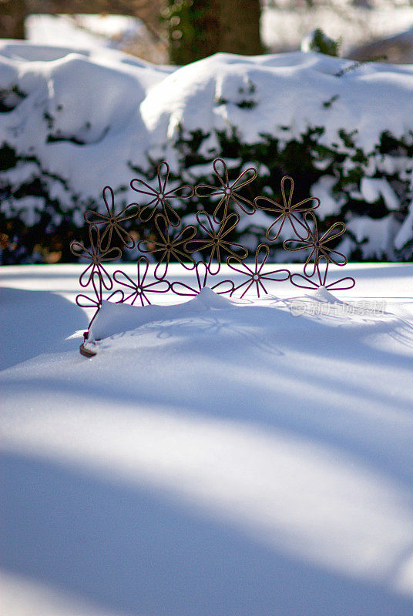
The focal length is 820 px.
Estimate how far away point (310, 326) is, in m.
2.22
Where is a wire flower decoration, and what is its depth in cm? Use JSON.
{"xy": [202, 242], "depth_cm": 311.7}
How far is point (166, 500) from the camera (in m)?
1.75
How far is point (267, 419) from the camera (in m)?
1.90
